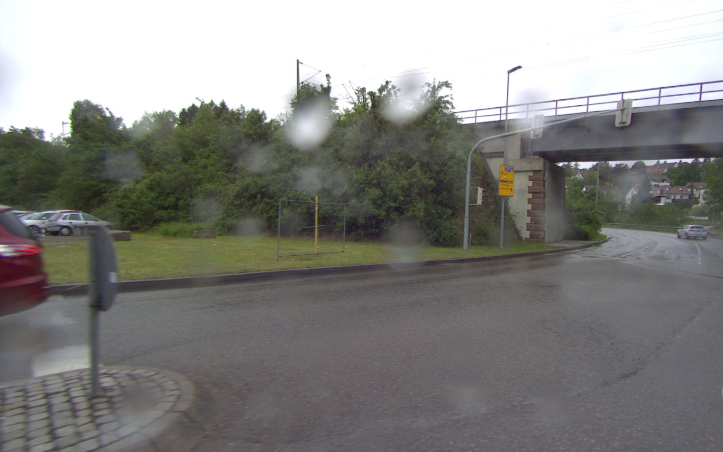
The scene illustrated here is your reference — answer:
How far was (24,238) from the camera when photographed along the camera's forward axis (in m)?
4.82

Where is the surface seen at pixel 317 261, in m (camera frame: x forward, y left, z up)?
(12.39, 1.39, -1.07)

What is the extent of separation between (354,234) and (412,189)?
389cm

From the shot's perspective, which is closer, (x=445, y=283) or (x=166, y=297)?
(x=166, y=297)

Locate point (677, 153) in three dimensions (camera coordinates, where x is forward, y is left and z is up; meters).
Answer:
(29.37, -23.56, 5.20)

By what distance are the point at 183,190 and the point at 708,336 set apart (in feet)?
94.1

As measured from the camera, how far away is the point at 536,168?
29.0 metres

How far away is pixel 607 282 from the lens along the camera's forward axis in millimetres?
11025

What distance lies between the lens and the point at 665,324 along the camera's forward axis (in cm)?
648

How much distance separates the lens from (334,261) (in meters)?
12.3

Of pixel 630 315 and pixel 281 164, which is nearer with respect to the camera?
pixel 630 315

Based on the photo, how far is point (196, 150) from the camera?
103 ft

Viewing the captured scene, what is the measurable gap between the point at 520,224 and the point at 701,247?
12.2m

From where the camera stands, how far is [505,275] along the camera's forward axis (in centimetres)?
1221

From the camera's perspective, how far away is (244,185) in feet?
79.2

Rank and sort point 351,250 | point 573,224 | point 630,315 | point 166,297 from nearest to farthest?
point 630,315, point 166,297, point 351,250, point 573,224

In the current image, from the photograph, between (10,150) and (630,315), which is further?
(10,150)

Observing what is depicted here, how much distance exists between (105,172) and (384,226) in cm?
2531

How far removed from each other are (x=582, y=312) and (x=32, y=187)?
52.7 m

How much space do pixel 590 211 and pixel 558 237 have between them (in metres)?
11.2

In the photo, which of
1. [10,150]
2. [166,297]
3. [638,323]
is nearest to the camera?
[638,323]

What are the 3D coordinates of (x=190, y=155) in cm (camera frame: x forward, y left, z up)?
(3253, 1409, 556)

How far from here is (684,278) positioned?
1213 centimetres
